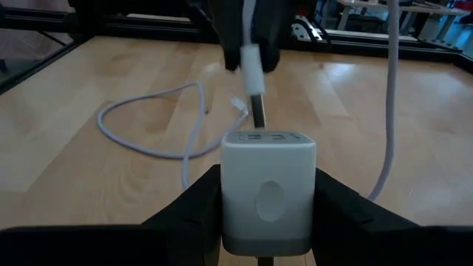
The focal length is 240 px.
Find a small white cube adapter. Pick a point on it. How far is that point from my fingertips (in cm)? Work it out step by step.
Where the fingertips would meet: at (261, 173), depth ≈ 10.9 cm
Small white cube adapter: at (270, 188), depth ≈ 7.6 cm
Ahead = object depth − fingertip depth = 7.6 − 10.9 = -3.3 cm
Right of the fingertips ≈ 0.0 cm
Down from the fingertips ≈ -0.1 cm
Straight-line distance = √(ahead² + right² + down²) = √((-3.3)² + 0.0² + (-0.1)²) = 3.3 cm
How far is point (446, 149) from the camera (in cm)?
25.9
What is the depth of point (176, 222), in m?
0.057
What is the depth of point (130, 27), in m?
0.446
